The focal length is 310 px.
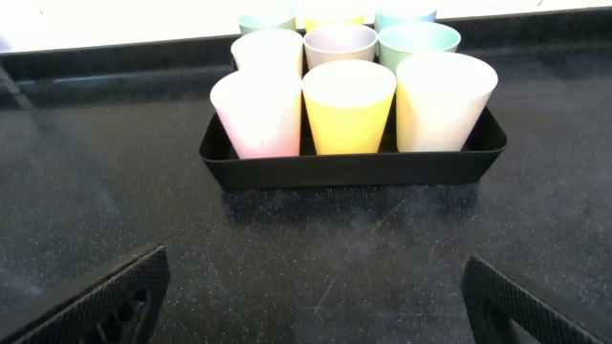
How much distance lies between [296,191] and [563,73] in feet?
1.283

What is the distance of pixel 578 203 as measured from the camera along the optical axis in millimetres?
255

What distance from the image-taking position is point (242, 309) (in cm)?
21.6

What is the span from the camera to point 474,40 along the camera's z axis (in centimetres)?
44.3

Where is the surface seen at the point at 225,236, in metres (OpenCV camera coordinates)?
(-0.064, 0.054, 0.261)

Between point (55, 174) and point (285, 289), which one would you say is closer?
point (285, 289)

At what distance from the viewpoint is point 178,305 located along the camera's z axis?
0.222 metres

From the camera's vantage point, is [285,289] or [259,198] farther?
[259,198]

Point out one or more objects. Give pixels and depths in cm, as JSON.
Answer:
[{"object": "black tray", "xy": [354, 171], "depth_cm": 26.9}]

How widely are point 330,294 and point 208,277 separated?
0.093m

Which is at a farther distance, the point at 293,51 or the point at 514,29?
the point at 514,29

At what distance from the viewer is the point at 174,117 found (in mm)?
398

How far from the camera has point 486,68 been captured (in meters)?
0.251

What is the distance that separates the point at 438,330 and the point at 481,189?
0.136m

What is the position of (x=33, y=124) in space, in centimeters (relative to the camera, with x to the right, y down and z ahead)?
(-36.4, -6.5, 41.8)

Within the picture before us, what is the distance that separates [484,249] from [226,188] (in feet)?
0.729

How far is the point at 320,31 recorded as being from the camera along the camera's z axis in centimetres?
34.8

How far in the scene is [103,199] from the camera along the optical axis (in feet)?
0.996
